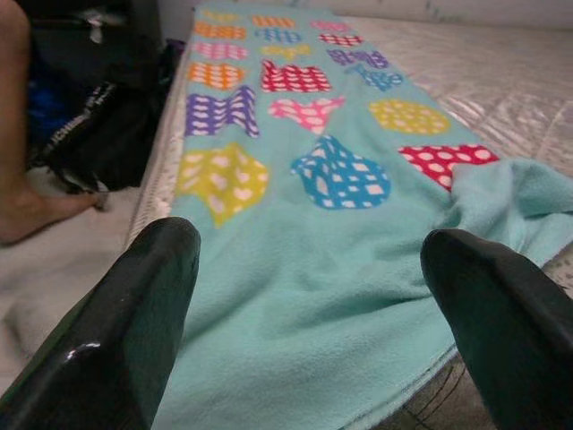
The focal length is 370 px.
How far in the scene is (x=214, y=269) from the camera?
0.889 feet

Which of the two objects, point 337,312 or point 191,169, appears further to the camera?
point 191,169

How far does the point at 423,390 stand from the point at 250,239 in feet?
0.545

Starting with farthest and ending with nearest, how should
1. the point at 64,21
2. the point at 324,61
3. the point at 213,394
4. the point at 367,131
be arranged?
the point at 64,21 > the point at 324,61 > the point at 367,131 > the point at 213,394

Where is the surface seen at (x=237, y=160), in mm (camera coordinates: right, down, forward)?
(-57, -58, 409)

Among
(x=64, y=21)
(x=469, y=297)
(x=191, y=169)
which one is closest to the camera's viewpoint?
(x=469, y=297)

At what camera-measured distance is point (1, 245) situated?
86.1 cm

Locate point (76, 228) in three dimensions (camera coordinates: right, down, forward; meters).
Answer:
(-0.537, 0.043, 0.917)

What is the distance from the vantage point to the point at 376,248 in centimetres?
31.5

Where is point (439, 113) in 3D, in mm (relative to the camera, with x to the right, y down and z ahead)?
(258, -170, 621)

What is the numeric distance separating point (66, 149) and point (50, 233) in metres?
0.277

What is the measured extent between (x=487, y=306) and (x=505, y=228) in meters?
0.284

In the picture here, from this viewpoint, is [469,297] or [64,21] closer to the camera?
[469,297]

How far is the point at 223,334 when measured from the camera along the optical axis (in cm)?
23.8

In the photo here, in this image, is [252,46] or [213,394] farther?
[252,46]

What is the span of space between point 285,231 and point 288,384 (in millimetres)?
127

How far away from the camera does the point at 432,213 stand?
1.196ft

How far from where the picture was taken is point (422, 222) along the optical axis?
350 mm

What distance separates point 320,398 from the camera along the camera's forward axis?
8.87 inches

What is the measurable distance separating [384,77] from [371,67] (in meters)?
0.071

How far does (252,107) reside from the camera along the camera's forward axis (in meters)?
0.543

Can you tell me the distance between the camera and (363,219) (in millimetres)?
356

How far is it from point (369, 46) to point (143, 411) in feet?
3.485
